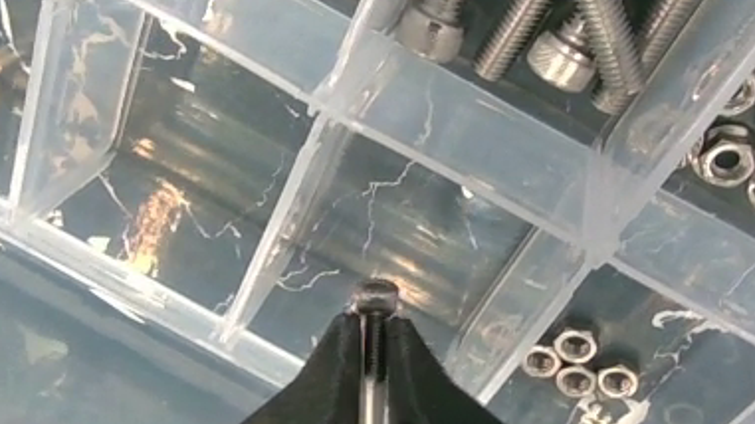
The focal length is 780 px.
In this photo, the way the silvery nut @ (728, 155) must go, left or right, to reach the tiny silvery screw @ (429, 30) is left.
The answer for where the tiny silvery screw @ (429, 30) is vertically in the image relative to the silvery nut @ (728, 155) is up.
